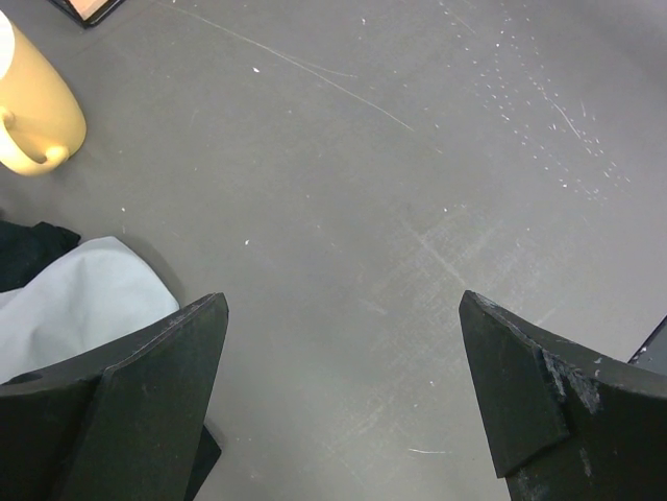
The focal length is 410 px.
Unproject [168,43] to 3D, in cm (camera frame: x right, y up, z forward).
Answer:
(-15.6, 19.0, 36.9)

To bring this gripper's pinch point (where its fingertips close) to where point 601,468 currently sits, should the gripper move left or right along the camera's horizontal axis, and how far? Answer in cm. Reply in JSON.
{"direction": "right", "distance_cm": 4.4}

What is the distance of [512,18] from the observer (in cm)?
39.1

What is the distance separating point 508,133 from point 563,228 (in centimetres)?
9.7

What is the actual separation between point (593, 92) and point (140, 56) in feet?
1.378

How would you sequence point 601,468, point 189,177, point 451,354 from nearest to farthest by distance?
point 601,468 < point 451,354 < point 189,177

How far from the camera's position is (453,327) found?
12.86 inches

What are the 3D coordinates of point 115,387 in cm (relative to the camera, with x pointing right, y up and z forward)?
(-4.4, -2.7, 7.9)

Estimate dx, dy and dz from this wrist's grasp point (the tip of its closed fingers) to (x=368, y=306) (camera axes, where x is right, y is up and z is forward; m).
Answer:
(0.023, -0.025, 0.178)

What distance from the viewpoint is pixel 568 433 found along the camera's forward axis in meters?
0.078

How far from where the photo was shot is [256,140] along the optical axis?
0.353 metres

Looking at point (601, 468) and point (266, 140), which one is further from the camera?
point (266, 140)

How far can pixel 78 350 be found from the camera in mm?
278

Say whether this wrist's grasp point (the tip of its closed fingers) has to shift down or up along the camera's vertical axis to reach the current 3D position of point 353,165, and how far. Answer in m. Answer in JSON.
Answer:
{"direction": "up", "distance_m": 0.093}

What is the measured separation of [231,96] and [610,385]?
362mm

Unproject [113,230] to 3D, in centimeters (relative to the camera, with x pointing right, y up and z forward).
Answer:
(-18.5, 1.7, 33.0)

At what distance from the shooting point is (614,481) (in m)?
0.067

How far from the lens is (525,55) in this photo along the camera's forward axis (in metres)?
0.383

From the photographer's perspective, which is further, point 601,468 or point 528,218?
point 528,218

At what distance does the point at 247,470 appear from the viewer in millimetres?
298

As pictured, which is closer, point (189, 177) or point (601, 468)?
point (601, 468)

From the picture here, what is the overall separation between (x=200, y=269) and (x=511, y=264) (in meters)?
0.256

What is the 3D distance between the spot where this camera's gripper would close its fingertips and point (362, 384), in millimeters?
186

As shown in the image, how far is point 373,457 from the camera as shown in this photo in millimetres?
304

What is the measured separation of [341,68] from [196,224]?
19.2 cm

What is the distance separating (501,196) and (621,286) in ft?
0.409

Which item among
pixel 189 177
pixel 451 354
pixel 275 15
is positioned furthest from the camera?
pixel 275 15
